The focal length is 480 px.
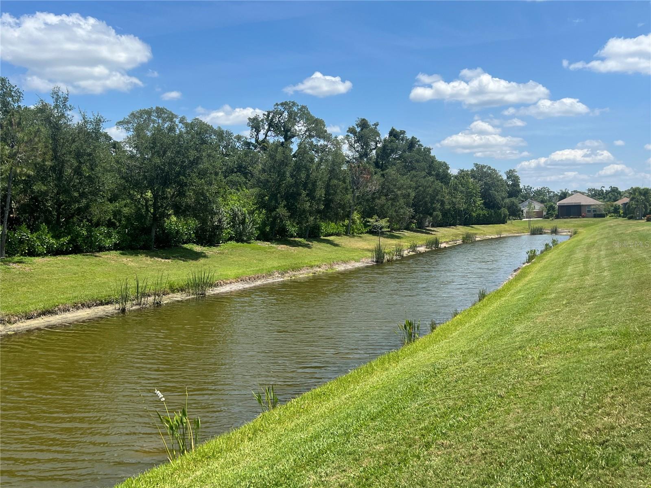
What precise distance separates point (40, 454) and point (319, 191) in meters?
42.9

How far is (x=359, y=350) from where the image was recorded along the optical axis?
14008mm

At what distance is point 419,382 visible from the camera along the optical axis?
8.27 m

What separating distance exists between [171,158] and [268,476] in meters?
30.0

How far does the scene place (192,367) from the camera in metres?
12.8

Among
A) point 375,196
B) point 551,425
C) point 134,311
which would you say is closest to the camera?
point 551,425

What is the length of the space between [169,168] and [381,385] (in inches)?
1095

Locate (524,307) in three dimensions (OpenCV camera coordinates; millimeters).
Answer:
(5873, 1869, 14234)

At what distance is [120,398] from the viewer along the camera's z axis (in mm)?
10594

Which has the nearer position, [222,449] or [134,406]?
[222,449]

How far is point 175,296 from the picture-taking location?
23.2m

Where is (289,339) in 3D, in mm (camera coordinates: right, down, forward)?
(-1163, 3094, 15555)

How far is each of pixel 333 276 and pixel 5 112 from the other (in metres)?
21.0

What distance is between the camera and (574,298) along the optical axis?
13594 mm

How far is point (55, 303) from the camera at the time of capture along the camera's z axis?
1861 centimetres

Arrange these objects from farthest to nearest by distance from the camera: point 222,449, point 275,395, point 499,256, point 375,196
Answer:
point 375,196 → point 499,256 → point 275,395 → point 222,449

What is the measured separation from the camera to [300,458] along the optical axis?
241 inches

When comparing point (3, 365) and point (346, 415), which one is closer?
point (346, 415)

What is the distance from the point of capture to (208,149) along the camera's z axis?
34750mm

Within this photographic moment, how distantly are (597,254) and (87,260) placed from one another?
1080 inches

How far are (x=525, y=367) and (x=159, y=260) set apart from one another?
25.9 metres

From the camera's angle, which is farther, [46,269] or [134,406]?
[46,269]

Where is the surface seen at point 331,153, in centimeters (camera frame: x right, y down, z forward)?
(76, -1089, 5769)
